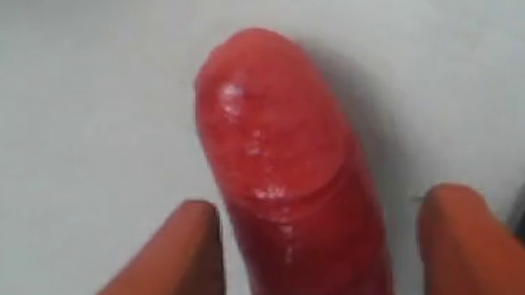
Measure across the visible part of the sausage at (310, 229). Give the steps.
Real size ≈ 2.7 cm
Endpoints: (240, 246), (382, 213)
Size in pixels = √((382 - 240)² + (246 - 213)²) = 146 px
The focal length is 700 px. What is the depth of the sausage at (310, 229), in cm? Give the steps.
Distance = focal length · real size / size in pixels = 700 · 2.7 / 146 = 12.9 cm
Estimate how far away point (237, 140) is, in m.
0.12
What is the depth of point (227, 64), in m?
0.12
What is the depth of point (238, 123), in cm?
11.9
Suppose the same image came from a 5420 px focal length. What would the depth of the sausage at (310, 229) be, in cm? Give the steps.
Distance = focal length · real size / size in pixels = 5420 · 2.7 / 146 = 100.2 cm
